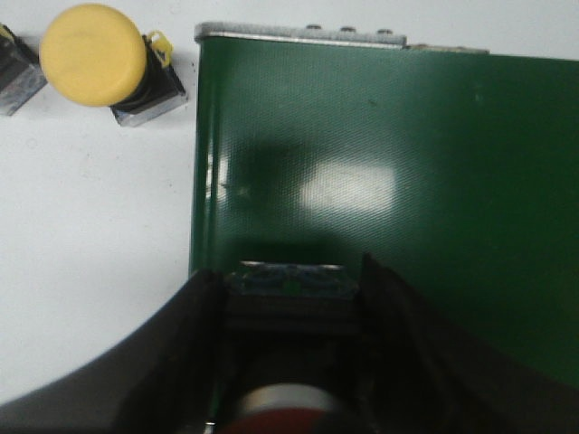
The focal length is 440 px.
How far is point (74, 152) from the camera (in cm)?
23.9
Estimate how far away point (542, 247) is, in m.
0.18
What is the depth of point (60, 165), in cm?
23.9
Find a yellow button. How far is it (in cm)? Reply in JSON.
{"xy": [93, 51], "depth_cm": 16.5}
